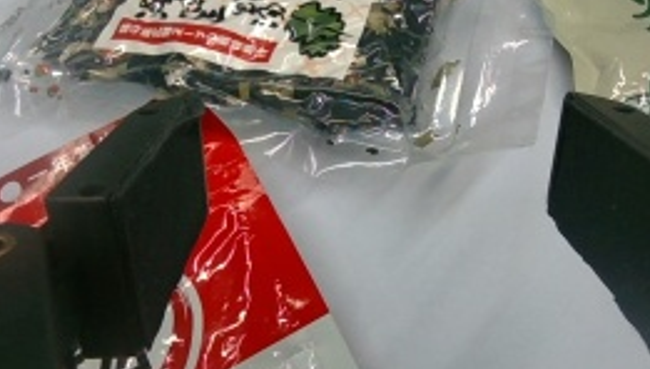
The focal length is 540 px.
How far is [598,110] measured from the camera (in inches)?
3.71

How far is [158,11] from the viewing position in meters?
0.25

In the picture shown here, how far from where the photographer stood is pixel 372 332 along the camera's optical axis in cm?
18.3

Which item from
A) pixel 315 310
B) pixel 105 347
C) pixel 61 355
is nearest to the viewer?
pixel 61 355

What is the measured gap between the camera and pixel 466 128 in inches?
7.92

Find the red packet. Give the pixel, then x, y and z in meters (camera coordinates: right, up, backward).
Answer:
[230,315], at (-0.030, -0.041, -0.176)

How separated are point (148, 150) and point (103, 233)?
0.055 feet

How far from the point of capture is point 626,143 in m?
0.08

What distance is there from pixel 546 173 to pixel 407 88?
0.07 meters

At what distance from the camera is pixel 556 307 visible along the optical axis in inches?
7.16

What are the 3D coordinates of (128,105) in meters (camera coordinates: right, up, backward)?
(-0.083, 0.033, -0.230)

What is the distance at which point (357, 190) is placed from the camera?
21.1 centimetres

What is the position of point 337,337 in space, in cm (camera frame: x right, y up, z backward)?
(0.4, -4.7, -17.1)

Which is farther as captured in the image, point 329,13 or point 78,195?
point 329,13

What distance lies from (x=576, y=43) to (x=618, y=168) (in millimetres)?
174

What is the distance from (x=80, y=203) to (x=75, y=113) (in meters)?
0.18

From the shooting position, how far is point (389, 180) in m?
0.21

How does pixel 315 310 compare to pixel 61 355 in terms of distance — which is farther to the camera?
pixel 315 310
